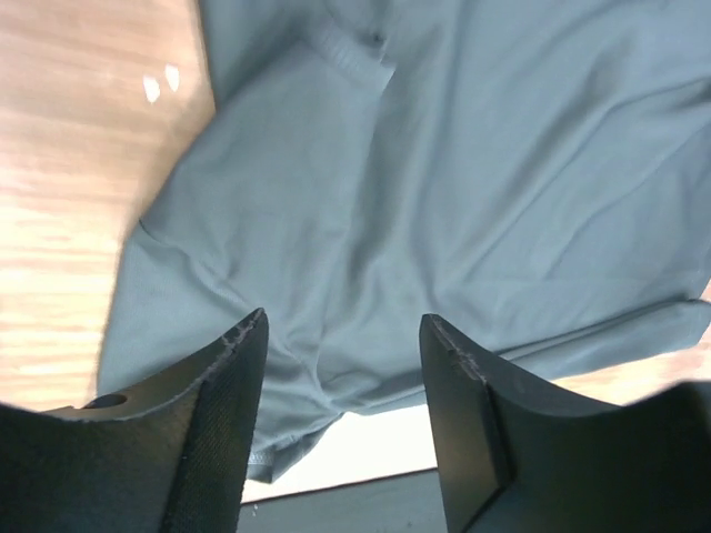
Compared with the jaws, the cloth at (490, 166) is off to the right.
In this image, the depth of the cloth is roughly 27.3 cm.
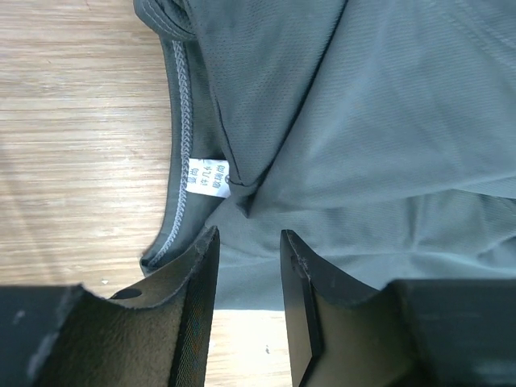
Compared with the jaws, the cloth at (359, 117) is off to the right.
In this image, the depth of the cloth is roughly 14.9 cm.
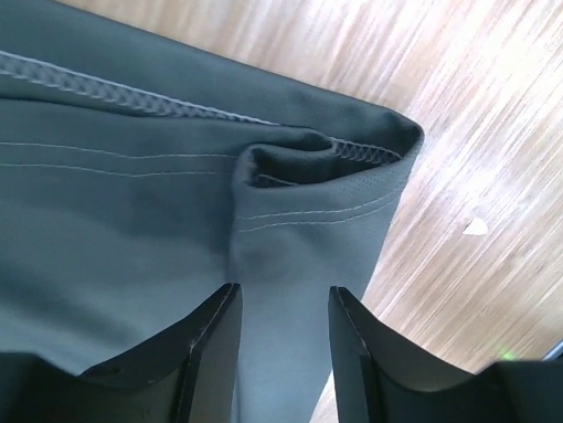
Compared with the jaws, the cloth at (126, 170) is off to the left.
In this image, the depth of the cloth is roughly 13.6 cm.
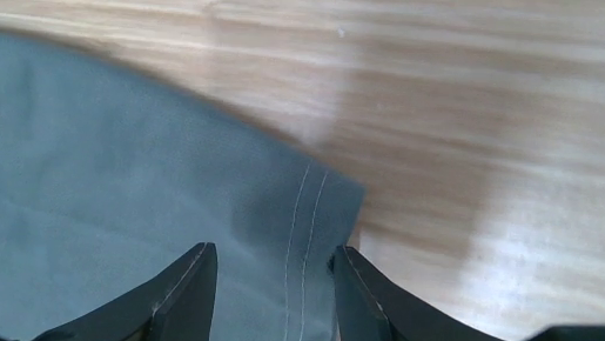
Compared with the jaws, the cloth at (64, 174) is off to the left.
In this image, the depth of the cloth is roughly 20.3 cm.
